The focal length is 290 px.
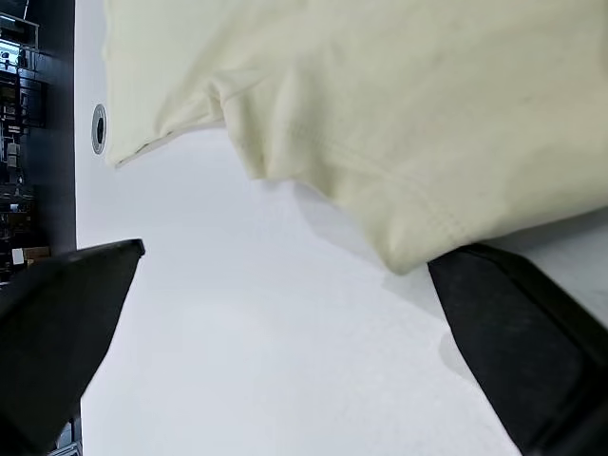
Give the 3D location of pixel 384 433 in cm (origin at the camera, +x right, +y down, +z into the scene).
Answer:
(3.4, 8.1, 12.0)

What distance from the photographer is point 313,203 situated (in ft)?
0.453

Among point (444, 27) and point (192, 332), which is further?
point (192, 332)

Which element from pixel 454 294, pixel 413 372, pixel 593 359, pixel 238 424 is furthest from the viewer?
pixel 238 424

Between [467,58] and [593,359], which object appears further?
[467,58]

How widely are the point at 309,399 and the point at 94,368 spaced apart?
0.103 m

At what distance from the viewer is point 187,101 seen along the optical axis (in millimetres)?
206

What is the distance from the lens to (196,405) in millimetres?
220

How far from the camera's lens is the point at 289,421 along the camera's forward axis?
0.511ft

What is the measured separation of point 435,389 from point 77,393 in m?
0.111

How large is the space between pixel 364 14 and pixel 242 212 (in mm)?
113

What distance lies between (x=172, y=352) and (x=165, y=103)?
203 mm

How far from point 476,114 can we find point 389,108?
0.088 ft

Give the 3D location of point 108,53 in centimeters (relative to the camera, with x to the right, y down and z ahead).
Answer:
(-21.2, -20.5, 31.4)

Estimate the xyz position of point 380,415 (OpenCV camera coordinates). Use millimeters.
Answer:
(33, 74, 121)

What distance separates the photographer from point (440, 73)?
89 mm

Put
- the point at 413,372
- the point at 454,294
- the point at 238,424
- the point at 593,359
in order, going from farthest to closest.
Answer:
1. the point at 238,424
2. the point at 413,372
3. the point at 454,294
4. the point at 593,359

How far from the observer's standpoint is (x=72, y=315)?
67mm

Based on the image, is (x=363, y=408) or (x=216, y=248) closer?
(x=363, y=408)

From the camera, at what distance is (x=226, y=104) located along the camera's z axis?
0.153m

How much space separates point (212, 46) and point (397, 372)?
0.664 feet

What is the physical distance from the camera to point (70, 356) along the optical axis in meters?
0.067

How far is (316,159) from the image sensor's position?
120mm
